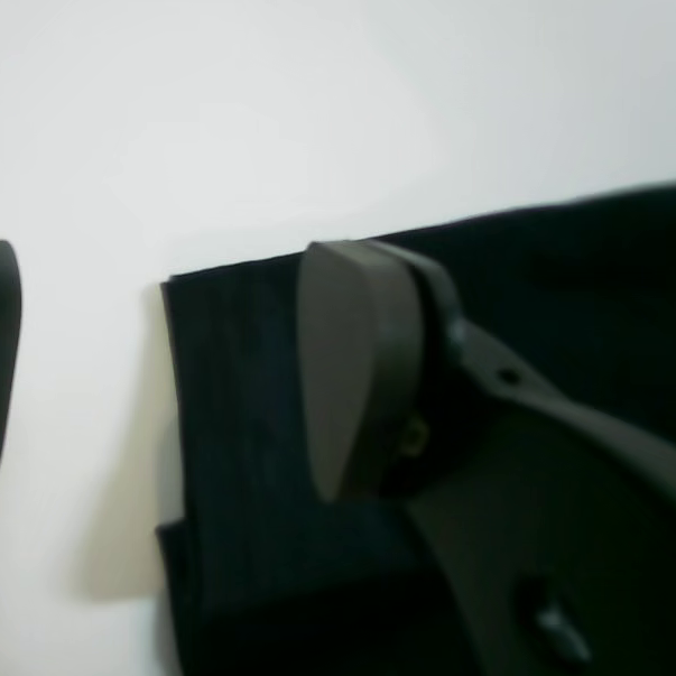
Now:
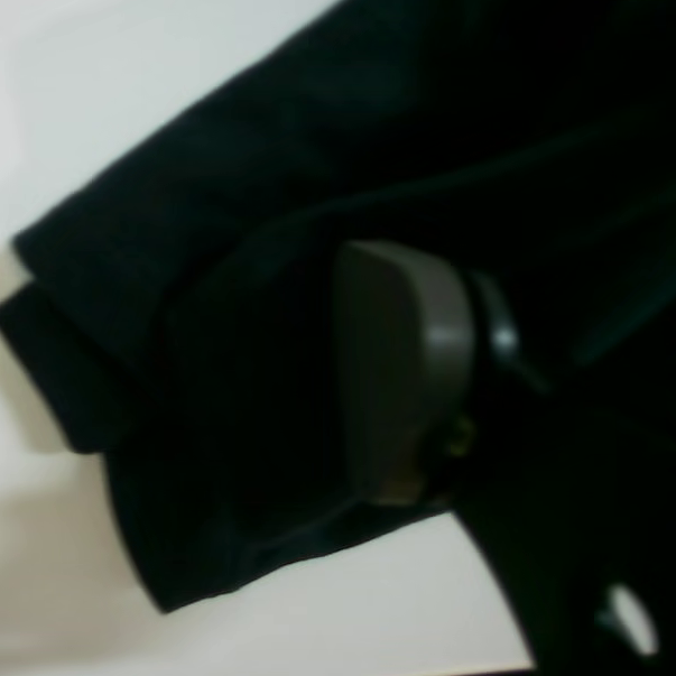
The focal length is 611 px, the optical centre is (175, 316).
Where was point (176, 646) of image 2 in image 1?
out of view
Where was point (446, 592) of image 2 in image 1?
out of view
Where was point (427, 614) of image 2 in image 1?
out of view
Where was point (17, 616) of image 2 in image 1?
out of view
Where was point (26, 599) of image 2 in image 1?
out of view
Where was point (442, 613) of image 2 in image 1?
out of view
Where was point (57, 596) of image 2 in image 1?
out of view
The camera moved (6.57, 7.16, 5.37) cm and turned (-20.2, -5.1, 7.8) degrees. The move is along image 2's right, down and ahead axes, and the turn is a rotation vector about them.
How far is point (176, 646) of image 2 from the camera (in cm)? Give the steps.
Same point in image 1: out of view, so can't triangulate
Depth: about 18.8 cm
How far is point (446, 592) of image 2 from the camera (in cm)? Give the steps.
Same point in image 1: out of view, so can't triangulate
Depth: about 15.9 cm
